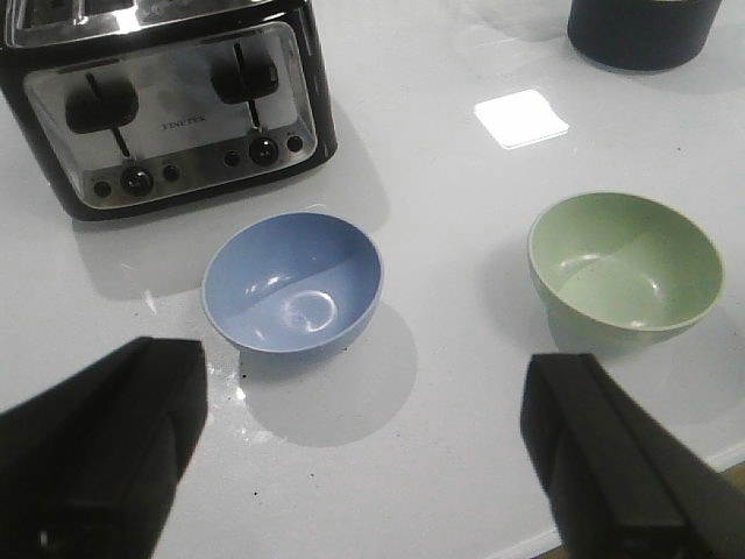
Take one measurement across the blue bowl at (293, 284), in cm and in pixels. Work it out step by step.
Actual span ≈ 13.2 cm
Edge pixels: (203, 283), (381, 283)
Apparent span = 381 - 203 = 178 px
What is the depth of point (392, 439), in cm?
39.2
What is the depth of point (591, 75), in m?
0.670
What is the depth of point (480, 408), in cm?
40.4
